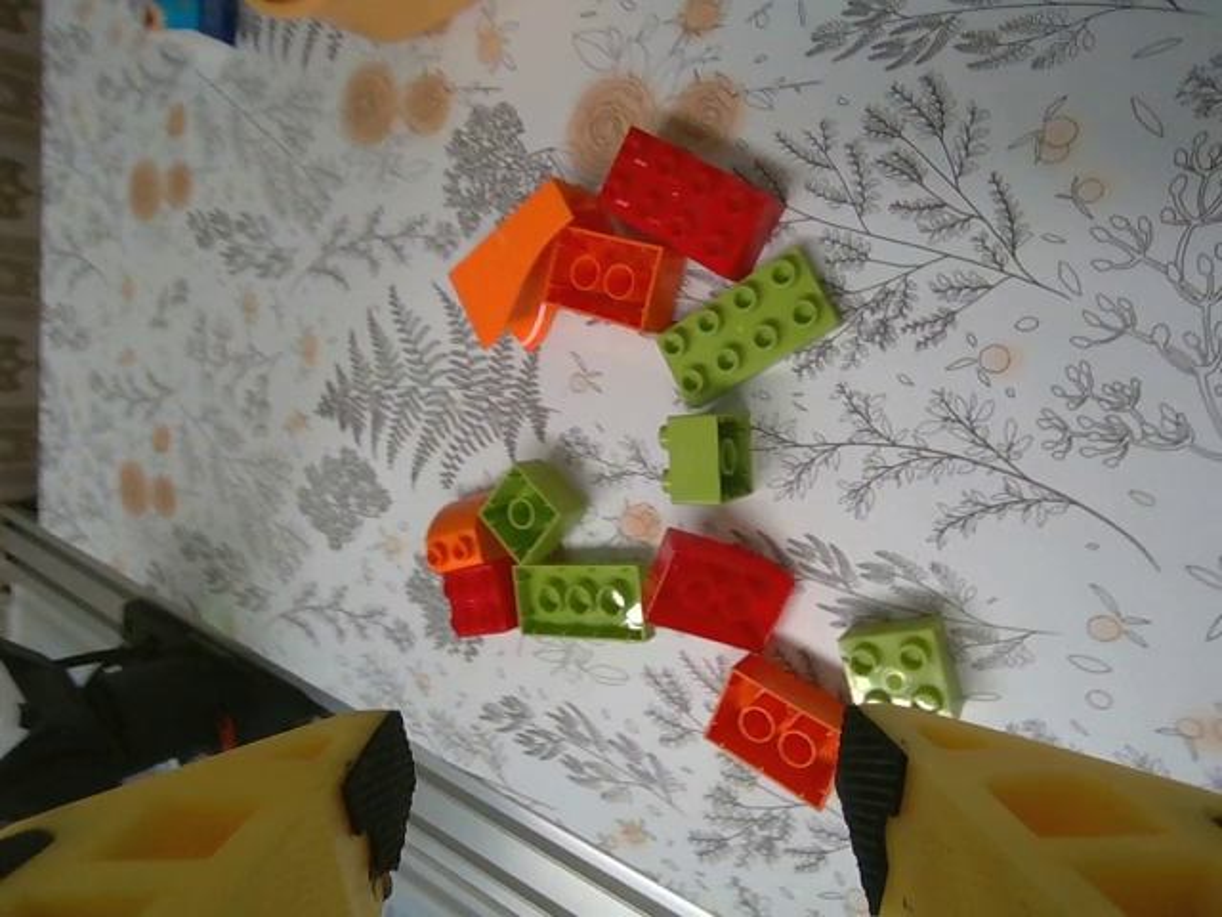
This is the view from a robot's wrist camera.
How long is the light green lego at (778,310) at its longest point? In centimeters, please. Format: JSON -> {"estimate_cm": 6.3}
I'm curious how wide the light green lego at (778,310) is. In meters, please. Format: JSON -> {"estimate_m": 0.032}
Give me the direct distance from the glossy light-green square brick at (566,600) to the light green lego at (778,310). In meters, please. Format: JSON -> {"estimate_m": 0.148}
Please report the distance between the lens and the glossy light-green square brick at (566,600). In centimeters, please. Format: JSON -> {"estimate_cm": 31.8}
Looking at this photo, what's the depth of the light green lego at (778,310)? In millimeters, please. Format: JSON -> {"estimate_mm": 262}
